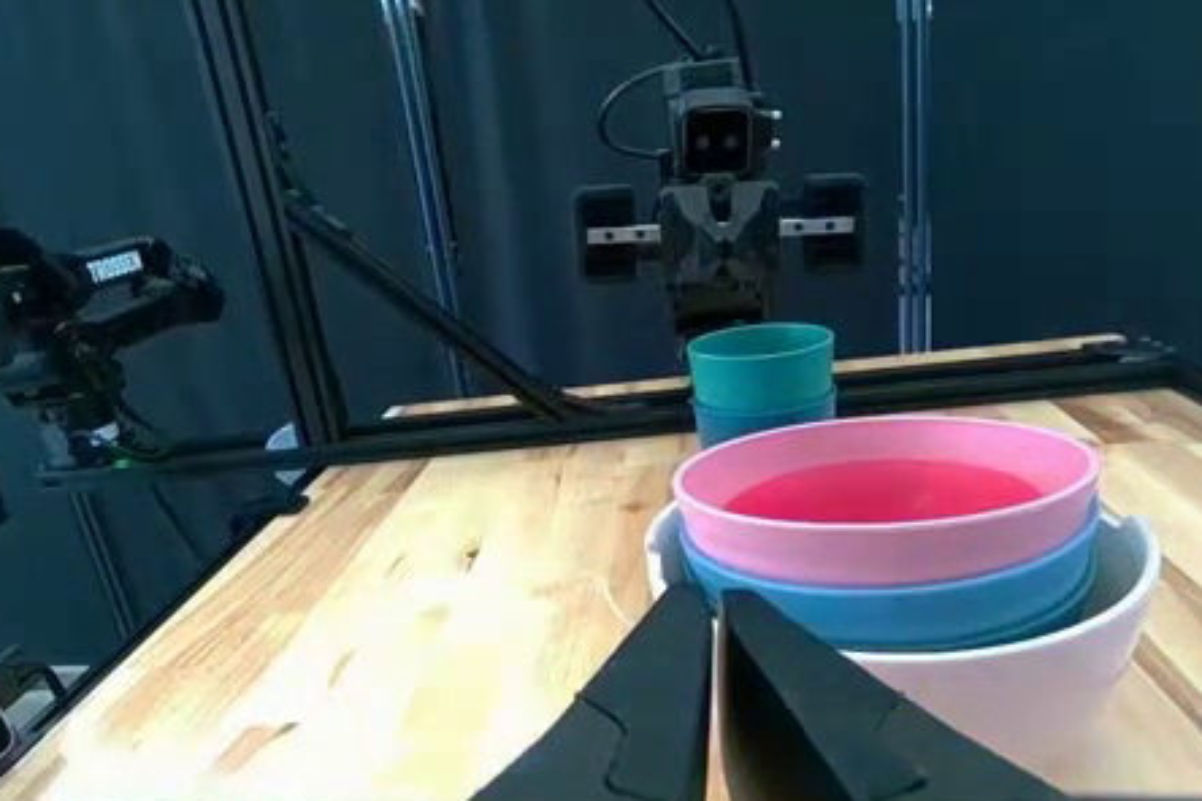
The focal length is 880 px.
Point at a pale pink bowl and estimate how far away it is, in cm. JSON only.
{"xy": [837, 553], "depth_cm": 26.8}
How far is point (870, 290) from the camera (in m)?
1.164
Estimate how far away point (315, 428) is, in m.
0.748
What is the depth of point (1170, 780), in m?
0.315
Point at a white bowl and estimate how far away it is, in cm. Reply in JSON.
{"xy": [1019, 694], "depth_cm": 26.0}
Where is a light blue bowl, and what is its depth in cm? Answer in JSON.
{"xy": [975, 612], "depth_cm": 26.2}
